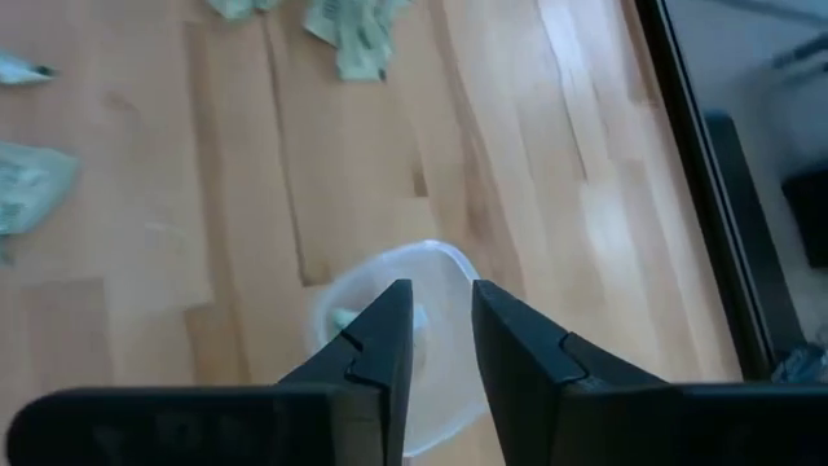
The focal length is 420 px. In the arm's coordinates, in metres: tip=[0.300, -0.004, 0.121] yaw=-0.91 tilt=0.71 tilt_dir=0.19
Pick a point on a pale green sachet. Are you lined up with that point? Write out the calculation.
Pale green sachet: at (39, 75)
Where the gripper would land if lowered straight down: (341, 323)
Error right in the image ≈ -0.150 m
Error up in the image ≈ 0.109 m
Image right, in the arm's axes = (cos(yaw), sin(yaw)) = (cos(-0.91), sin(-0.91)) = (0.614, -0.790)
Image up, in the arm's axes = (-sin(yaw), cos(yaw)) = (0.790, 0.614)
Move = error right × image right + error up × image up = -0.150 × (0.614, -0.790) + 0.109 × (0.790, 0.614) = (-0.006, 0.185) m
New position = tip + move = (0.300, -0.004) + (-0.006, 0.185) = (0.294, 0.181) m
Distance to move = √((-0.006)² + 0.185²) = 0.185 m
Lined up (within 0.02 m)? 0.185 ≥ 0.02, so no
